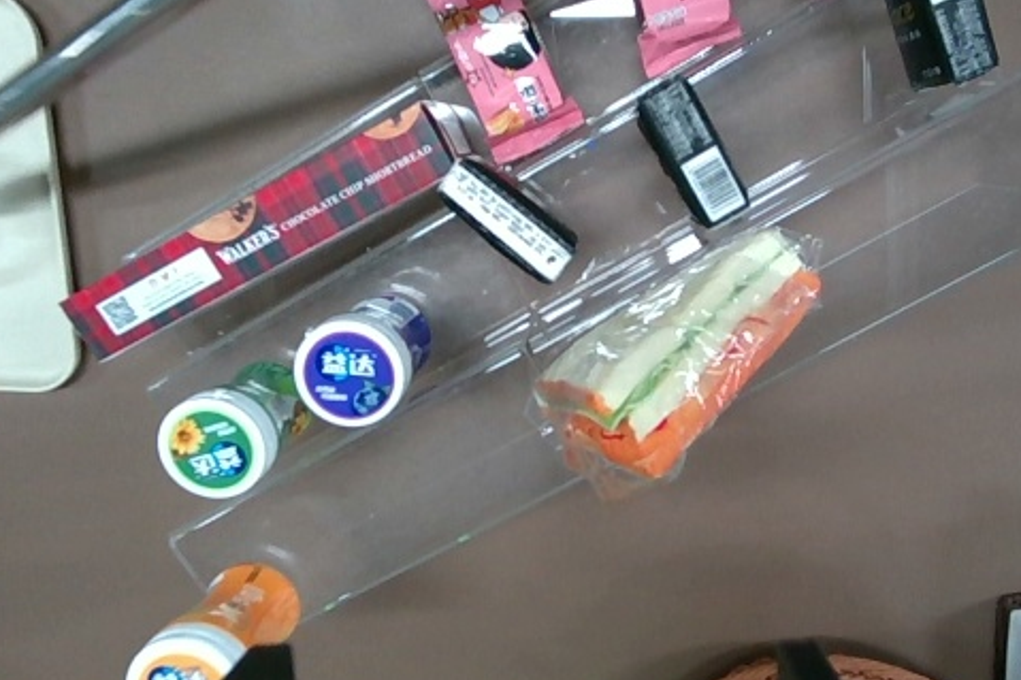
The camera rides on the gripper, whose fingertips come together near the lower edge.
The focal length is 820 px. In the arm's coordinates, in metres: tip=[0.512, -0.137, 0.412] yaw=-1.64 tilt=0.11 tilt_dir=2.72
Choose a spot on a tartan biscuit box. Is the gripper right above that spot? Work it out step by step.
Tartan biscuit box: pixel (357, 175)
Where the gripper would land: (589, 405)
Gap right in the image ≈ -0.128 m
Gap up in the image ≈ 0.089 m
Image right, in the arm's axes = (cos(yaw), sin(yaw)) = (cos(-1.64), sin(-1.64)) = (-0.069, -0.998)
Image up, in the arm's axes = (-sin(yaw), cos(yaw)) = (0.998, -0.069)
Move = gap right × image right + gap up × image up = -0.128 × (-0.069, -0.998) + 0.089 × (0.998, -0.069) = (0.098, 0.122) m
Goal = tip + move = (0.512, -0.137) + (0.098, 0.122) = (0.610, -0.015) m
Length of the move = √(0.098² + 0.122²) = 0.156 m
Lined up (within 0.02 m)? 0.156 ≥ 0.02, so no
